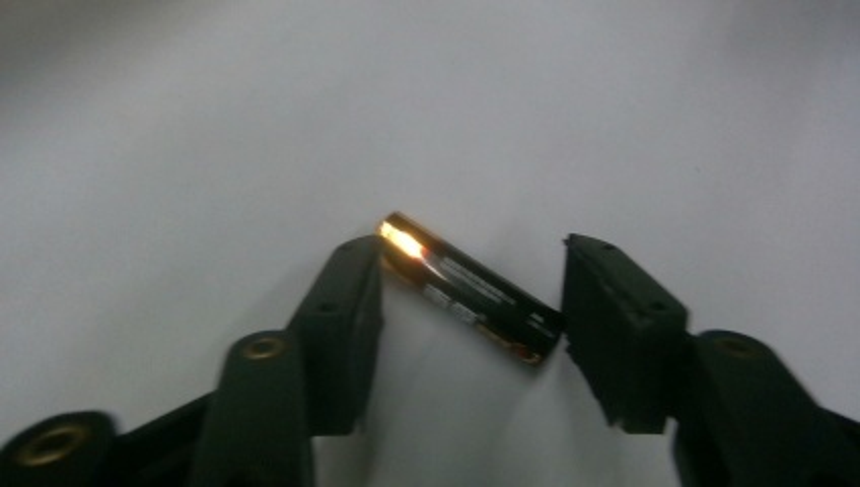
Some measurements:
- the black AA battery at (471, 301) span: 47 mm
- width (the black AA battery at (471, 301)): 13 mm
